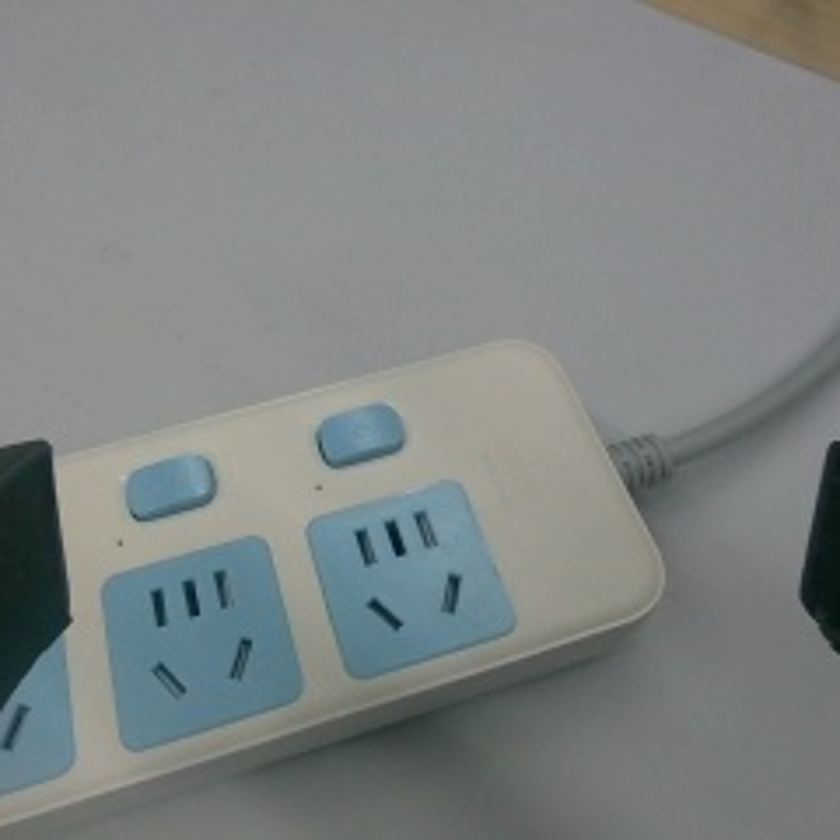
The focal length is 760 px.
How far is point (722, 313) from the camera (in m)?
0.22
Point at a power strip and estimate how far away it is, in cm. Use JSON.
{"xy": [355, 551], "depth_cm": 15.3}
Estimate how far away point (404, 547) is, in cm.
15.4
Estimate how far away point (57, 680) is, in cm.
14.1
